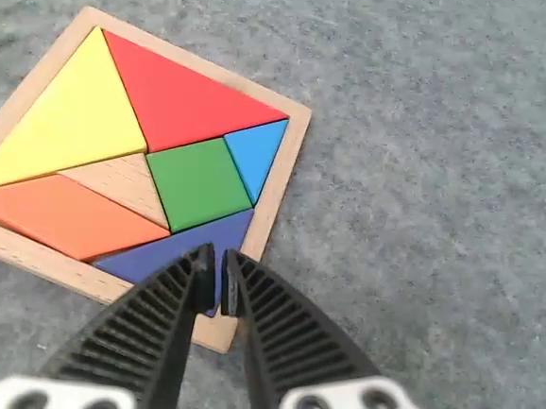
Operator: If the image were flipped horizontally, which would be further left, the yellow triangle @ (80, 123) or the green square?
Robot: the green square
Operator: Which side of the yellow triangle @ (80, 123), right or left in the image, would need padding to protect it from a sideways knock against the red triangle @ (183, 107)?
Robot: right
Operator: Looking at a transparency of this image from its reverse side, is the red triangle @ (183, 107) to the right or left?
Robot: right
